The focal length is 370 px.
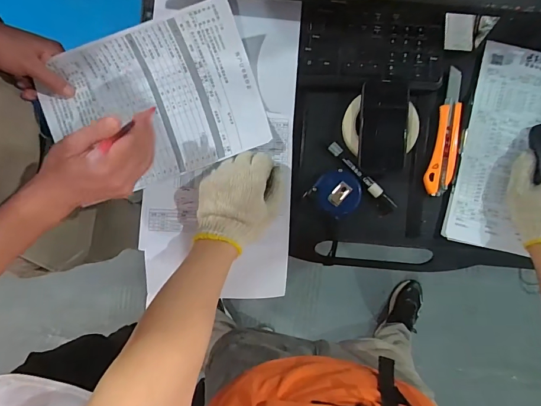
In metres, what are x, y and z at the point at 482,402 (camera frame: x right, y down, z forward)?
(0.736, 0.691, 1.250)

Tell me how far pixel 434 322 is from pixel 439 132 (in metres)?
1.213

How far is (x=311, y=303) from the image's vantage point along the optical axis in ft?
4.632

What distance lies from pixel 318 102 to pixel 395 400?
0.432 meters

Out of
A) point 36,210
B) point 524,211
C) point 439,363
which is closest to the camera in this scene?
point 36,210

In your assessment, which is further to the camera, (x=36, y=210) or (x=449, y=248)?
(x=449, y=248)

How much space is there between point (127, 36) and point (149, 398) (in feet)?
1.447

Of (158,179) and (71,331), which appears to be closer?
(158,179)

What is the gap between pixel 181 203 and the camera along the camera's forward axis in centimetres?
54.8

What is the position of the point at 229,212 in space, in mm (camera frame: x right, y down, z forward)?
(-54, 12, 490)

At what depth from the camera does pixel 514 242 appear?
0.508m

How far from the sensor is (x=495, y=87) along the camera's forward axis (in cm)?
52.7

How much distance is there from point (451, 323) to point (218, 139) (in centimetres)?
129.8

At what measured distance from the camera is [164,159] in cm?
54.2

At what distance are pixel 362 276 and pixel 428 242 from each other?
93.5cm

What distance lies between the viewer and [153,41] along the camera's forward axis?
19.76 inches

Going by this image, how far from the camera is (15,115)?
0.483 metres

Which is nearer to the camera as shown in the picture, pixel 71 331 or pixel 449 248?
pixel 449 248

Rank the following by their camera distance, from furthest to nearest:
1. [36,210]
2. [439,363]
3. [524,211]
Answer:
[439,363] > [524,211] > [36,210]

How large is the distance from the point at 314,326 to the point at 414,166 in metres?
1.033

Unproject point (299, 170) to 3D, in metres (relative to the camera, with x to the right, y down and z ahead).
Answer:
(0.043, -0.048, 0.542)

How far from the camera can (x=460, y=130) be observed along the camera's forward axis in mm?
526

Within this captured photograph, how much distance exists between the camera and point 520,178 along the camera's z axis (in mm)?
496
